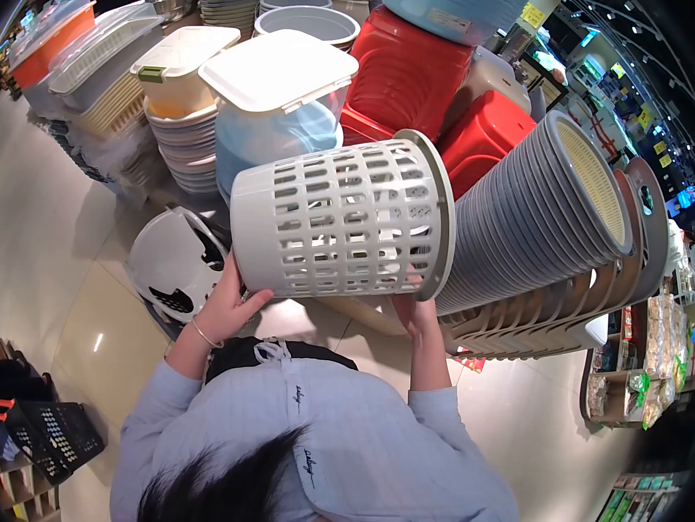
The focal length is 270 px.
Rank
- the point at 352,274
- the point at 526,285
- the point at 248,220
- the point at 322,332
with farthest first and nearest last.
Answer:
the point at 322,332 → the point at 526,285 → the point at 352,274 → the point at 248,220

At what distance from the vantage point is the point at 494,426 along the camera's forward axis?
4.892 ft

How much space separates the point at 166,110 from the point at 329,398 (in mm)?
826

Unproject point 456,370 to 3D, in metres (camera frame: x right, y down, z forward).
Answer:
(0.694, 0.684, 1.498)

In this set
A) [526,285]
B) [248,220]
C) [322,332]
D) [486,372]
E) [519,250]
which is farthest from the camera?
[486,372]

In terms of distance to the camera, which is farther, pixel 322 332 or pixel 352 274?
pixel 322 332

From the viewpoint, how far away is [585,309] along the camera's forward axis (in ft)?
1.445

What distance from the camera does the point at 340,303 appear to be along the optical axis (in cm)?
142.0

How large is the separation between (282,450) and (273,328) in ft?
3.819

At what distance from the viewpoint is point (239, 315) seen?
308 mm

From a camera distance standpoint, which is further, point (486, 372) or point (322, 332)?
point (486, 372)

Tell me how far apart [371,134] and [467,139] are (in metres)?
0.279

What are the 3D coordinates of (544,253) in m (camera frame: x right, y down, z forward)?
(0.318, -0.014, 0.348)

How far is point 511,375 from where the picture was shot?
1.533m

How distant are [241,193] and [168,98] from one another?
612mm

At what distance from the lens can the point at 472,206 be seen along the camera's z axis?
1.570 feet

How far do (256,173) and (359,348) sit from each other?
1.217 metres

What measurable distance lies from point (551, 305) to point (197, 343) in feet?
2.392

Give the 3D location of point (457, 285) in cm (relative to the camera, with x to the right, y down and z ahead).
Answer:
(26.4, 5.7, 60.6)

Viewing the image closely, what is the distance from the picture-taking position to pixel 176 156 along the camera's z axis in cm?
72.0

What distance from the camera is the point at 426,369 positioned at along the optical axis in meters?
0.404

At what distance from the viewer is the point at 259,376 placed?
0.280m

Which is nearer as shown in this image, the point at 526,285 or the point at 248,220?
the point at 248,220
